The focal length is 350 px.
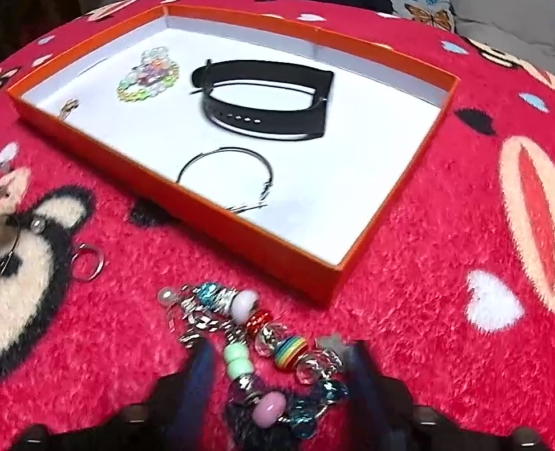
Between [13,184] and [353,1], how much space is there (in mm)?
1382

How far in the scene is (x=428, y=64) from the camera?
8.35 inches

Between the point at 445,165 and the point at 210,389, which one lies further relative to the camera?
the point at 445,165

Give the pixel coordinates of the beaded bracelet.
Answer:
(271, 345)

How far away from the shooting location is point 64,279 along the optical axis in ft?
0.449

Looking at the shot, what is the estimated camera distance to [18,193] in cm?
17.5

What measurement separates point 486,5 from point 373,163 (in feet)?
5.392

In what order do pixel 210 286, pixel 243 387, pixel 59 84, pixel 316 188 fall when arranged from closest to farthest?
pixel 243 387 → pixel 210 286 → pixel 316 188 → pixel 59 84

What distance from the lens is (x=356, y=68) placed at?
24.6 centimetres

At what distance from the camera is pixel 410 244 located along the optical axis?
15.2 cm

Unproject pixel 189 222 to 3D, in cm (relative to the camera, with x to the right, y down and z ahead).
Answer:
(-3.8, -0.2, 14.9)

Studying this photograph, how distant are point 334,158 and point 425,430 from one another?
0.145 m

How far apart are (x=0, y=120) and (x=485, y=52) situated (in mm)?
520

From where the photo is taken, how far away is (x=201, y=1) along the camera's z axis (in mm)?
434

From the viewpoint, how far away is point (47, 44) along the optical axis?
0.390 meters

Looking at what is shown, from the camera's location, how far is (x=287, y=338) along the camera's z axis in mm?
121

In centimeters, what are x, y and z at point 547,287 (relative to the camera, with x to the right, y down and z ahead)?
(13.3, 2.7, 13.3)

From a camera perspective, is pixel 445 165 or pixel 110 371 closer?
pixel 110 371
